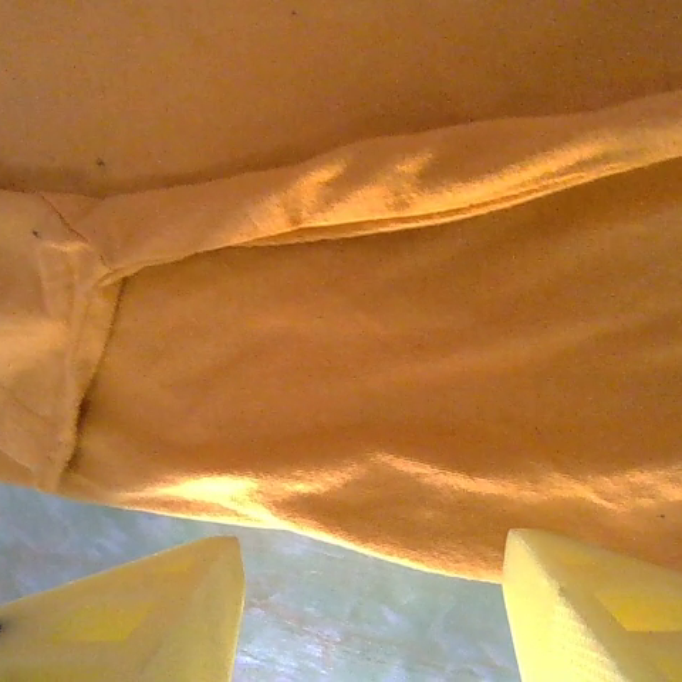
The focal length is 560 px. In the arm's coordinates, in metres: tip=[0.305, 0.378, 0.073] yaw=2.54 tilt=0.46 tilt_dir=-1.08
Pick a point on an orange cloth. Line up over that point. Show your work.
Orange cloth: pixel (408, 344)
Going straight down, the gripper lands at: (445, 457)
Gap right in the image ≈ -0.010 m
Gap up in the image ≈ 0.026 m
Image right, in the arm's axes = (cos(yaw), sin(yaw)) = (cos(2.54), sin(2.54)) = (-0.824, 0.566)
Image up, in the arm's axes = (-sin(yaw), cos(yaw)) = (-0.566, -0.824)
Move = gap right × image right + gap up × image up = -0.010 × (-0.824, 0.566) + 0.026 × (-0.566, -0.824) = (-0.006, -0.027) m
New position = tip + move = (0.305, 0.378) + (-0.006, -0.027) = (0.299, 0.351) m
Length of the move = √((-0.006)² + (-0.027)²) = 0.028 m
Lined up before moving (within 0.02 m)? 0.028 ≥ 0.02, so no
